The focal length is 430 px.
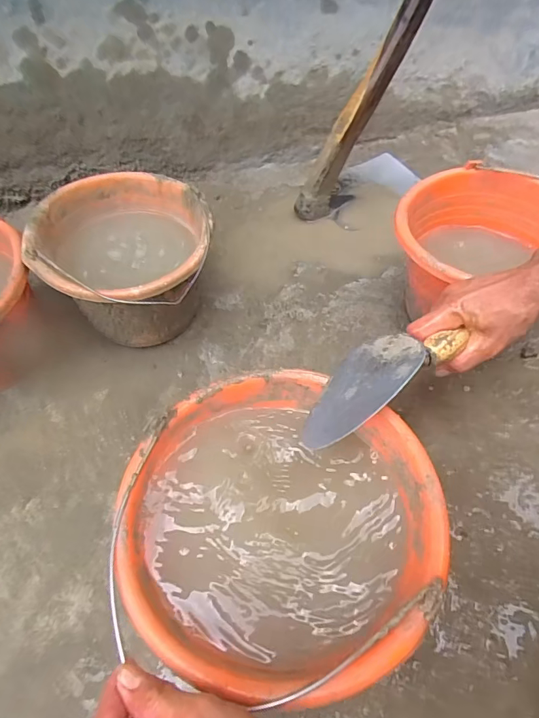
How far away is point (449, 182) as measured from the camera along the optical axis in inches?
23.73

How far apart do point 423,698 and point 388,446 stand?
22.7cm

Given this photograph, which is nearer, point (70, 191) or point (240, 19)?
point (70, 191)

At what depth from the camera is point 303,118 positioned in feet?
2.92

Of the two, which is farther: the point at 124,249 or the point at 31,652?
the point at 124,249

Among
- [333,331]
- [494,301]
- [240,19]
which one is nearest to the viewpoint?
[494,301]

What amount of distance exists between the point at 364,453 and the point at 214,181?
70.7 cm

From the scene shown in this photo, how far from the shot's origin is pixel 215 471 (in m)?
0.37

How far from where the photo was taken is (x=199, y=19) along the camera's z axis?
0.71 meters

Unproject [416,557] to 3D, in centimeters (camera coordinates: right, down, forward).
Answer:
(11.0, 14.8, 31.8)

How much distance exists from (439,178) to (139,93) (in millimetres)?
544

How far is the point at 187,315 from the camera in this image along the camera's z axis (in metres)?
0.65

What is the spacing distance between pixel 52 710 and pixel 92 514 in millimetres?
176

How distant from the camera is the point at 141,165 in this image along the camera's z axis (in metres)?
0.84

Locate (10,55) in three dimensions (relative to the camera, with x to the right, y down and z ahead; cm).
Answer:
(-40.0, -47.0, 65.9)

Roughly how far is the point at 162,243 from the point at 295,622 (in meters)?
0.52

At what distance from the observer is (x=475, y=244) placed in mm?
631

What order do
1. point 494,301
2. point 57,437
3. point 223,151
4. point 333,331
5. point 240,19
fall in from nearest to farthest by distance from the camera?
point 494,301 < point 57,437 < point 333,331 < point 240,19 < point 223,151

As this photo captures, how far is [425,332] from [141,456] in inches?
11.53

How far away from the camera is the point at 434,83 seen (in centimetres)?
95.2

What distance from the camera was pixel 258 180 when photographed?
0.90 meters

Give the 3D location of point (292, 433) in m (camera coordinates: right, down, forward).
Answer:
(0.022, 0.070, 0.404)

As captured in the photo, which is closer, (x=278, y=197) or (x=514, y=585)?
(x=514, y=585)
